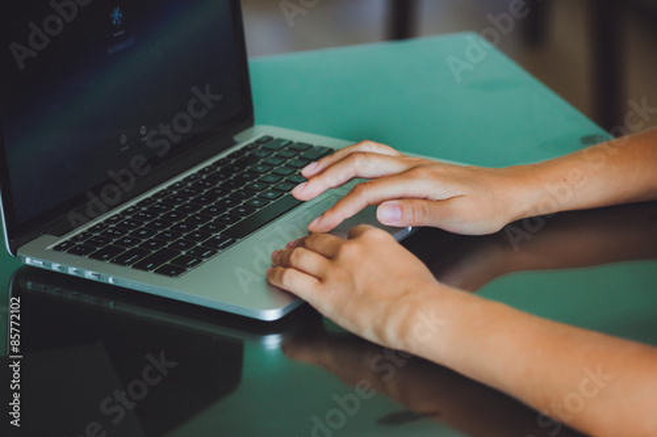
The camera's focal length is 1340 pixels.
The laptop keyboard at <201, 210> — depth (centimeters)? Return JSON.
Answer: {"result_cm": 95.6}
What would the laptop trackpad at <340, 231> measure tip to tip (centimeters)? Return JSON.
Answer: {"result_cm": 10.1}
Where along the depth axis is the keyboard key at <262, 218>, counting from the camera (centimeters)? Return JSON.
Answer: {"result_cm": 94.5}
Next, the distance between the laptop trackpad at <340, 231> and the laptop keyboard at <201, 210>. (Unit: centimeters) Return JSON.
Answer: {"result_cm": 10.4}
